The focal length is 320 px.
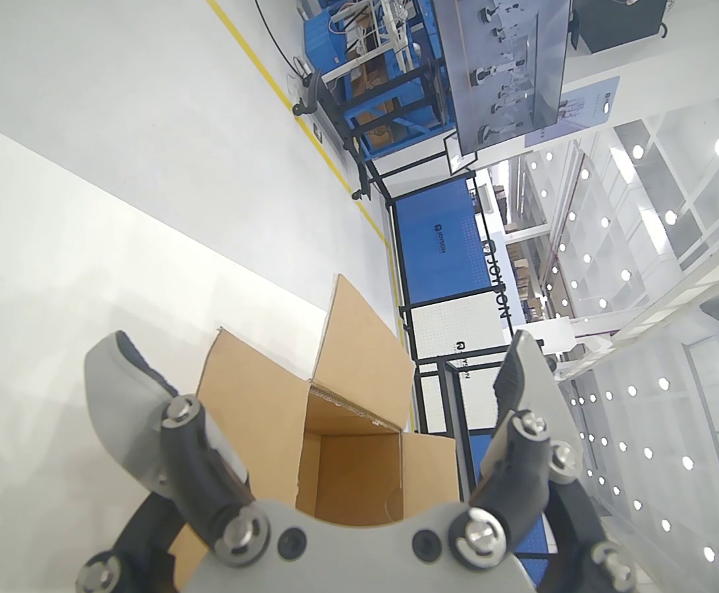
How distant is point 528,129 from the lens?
261.6cm

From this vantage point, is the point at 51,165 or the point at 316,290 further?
the point at 316,290

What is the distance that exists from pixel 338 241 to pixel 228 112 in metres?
1.08

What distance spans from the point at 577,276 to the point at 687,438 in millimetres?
2727

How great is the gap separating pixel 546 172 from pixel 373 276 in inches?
153.96

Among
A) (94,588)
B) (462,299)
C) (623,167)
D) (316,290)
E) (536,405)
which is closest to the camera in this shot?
(94,588)

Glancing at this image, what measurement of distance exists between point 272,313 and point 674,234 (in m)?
4.93

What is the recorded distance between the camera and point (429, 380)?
312.3cm

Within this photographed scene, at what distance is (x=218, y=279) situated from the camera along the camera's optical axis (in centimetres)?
42.6

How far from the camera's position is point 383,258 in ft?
11.10

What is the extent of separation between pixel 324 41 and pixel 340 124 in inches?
26.03

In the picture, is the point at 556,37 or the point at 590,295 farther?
the point at 590,295

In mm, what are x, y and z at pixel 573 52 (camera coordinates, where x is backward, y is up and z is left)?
(-2731, 2142, -1876)

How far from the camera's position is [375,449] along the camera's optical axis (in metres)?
0.39

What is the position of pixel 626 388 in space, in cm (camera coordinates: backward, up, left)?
(-466.7, -143.6, -421.7)

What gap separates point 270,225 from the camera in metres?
1.68

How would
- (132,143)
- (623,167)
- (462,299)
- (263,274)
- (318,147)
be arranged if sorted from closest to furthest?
(132,143) → (263,274) → (318,147) → (462,299) → (623,167)

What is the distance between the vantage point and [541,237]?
210.91 inches

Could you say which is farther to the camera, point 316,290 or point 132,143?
point 316,290

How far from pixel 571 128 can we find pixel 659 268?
2.12 m

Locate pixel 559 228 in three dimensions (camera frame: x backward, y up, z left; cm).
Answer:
(-504.8, 109.4, -321.1)

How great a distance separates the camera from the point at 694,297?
3.34 metres

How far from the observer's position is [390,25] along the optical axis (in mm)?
2288
